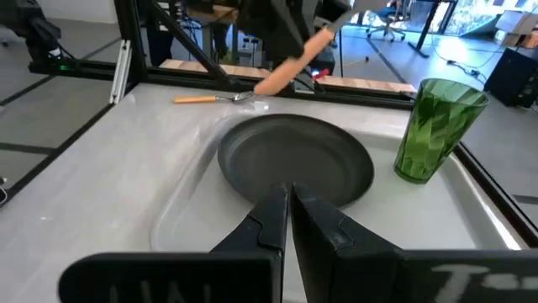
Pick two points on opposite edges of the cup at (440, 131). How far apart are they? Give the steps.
True size: about 16.8 cm
Edge pixels: (424, 183), (457, 82)
Size in pixels = sqrt((457 - 424)^2 + (183 - 82)^2) = 106 px
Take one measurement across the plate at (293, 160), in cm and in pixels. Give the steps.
True size: about 25.4 cm
Edge pixels: (217, 156), (372, 162)
Size in pixels = sqrt((372 - 217)^2 + (162 - 156)^2) = 155 px
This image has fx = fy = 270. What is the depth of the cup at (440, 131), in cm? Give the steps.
Distance = focal length * true size / size in pixels = 270 * 16.8 / 106 = 42.8 cm
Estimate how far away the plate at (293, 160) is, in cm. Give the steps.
Distance = focal length * true size / size in pixels = 270 * 25.4 / 155 = 44.2 cm
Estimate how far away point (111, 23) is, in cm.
396.7
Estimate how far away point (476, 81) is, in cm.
323.5
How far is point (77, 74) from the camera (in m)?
0.712
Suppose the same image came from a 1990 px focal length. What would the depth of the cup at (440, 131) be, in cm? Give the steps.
Distance = focal length * true size / size in pixels = 1990 * 16.8 / 106 = 315.4 cm
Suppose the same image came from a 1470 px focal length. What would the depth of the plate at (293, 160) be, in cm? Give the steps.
Distance = focal length * true size / size in pixels = 1470 * 25.4 / 155 = 240.9 cm
